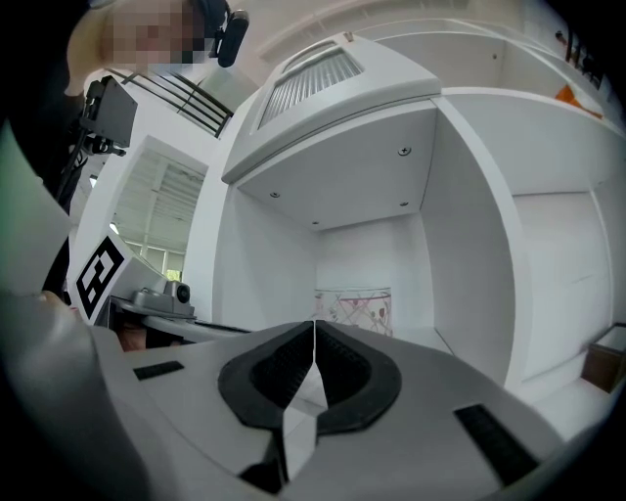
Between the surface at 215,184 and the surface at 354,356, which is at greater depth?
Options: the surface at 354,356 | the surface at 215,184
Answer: the surface at 215,184
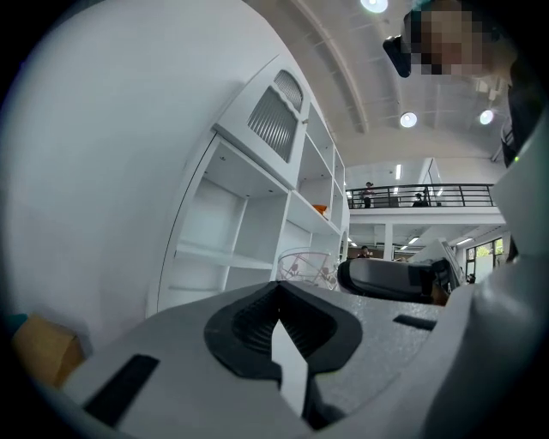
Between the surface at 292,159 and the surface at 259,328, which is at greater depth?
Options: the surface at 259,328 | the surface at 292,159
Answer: the surface at 292,159
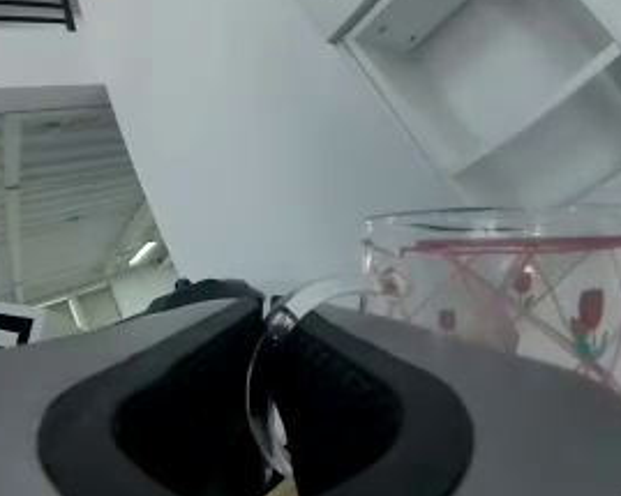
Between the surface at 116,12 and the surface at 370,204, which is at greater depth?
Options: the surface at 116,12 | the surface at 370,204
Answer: the surface at 116,12
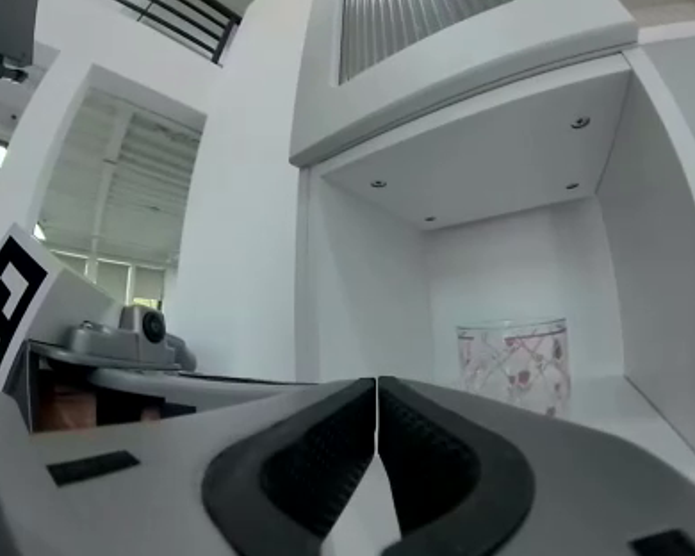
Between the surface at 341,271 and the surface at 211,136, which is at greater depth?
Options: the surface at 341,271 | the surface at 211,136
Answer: the surface at 211,136
